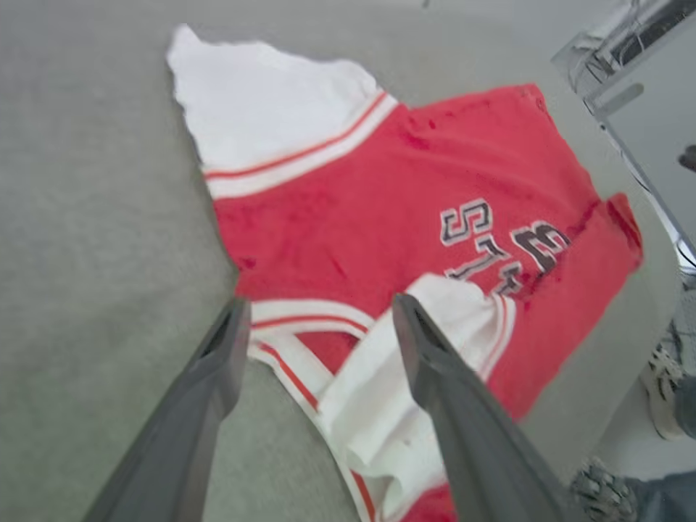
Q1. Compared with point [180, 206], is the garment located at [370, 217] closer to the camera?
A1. no

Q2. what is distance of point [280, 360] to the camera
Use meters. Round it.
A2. I'd estimate 0.18 m.

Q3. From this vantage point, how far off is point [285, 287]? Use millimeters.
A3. Around 193 mm.

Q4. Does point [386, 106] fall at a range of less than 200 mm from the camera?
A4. no

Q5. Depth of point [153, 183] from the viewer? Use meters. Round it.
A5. It's roughly 0.19 m from the lens.

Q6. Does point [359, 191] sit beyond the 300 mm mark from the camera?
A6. no

